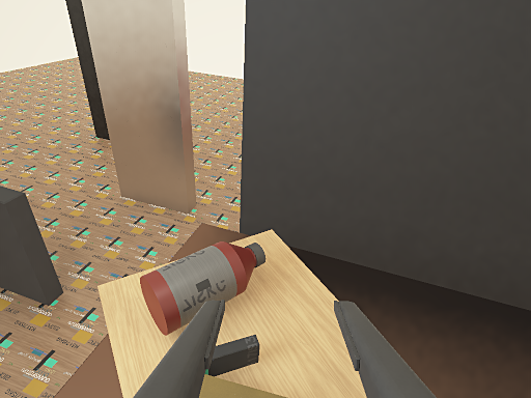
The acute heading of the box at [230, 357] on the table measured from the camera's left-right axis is 21°.
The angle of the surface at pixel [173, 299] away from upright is 45°.
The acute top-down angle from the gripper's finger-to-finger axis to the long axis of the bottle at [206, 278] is 40°.
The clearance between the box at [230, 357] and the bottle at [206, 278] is 0.039m.
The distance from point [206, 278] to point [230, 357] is 0.082m.
